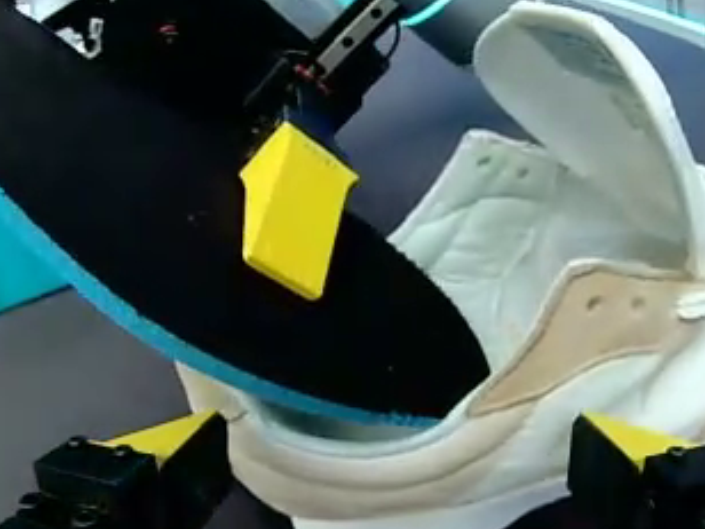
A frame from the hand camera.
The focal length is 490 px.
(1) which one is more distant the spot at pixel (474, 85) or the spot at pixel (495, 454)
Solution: The spot at pixel (474, 85).
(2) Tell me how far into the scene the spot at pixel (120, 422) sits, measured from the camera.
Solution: 27.0 cm.
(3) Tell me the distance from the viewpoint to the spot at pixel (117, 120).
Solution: 10.2 cm.
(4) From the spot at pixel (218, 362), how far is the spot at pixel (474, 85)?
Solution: 51.6 cm.
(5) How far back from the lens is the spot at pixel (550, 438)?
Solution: 11.5 cm.
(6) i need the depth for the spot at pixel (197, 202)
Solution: 10.7 cm.
